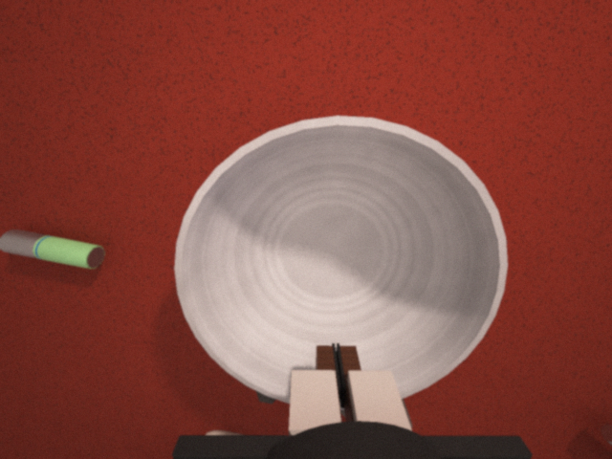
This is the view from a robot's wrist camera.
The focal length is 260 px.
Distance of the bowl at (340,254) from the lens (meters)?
It's 0.153 m away.
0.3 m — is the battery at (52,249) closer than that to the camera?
Yes
